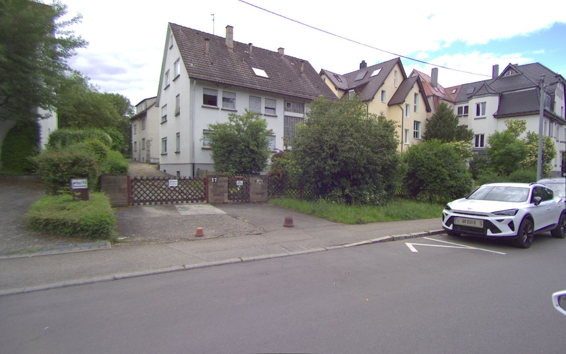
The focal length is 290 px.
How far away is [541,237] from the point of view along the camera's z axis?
6230 mm

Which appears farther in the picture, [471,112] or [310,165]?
[471,112]

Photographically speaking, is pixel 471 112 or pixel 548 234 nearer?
pixel 548 234

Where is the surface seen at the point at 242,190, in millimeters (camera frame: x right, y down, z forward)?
(-1503, 391, 10249)

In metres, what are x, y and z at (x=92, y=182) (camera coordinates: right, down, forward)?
(-4.03, 0.07, 6.08)

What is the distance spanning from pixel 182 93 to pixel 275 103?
23.5 feet

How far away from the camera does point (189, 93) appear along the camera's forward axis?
1974 centimetres

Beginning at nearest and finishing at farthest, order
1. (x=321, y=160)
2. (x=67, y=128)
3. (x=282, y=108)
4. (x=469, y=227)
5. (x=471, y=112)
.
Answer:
(x=469, y=227)
(x=67, y=128)
(x=321, y=160)
(x=282, y=108)
(x=471, y=112)

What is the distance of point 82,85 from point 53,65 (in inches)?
1013

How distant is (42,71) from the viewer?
12624 mm

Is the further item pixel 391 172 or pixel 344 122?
pixel 391 172

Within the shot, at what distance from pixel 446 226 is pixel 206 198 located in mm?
6077

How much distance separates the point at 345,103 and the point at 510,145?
74.8 feet

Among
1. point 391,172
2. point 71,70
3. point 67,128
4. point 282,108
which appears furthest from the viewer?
point 282,108

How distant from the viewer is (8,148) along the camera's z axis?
1301 centimetres

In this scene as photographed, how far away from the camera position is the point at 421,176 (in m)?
15.5

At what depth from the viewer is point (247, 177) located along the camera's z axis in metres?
13.2

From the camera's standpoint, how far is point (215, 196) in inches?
330

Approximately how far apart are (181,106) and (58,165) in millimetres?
14375

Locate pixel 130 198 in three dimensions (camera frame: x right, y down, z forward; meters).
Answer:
(-3.66, 0.45, 6.87)

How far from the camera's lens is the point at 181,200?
24.2 ft

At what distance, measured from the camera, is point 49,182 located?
6.21m

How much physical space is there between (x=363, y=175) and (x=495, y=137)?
2248cm
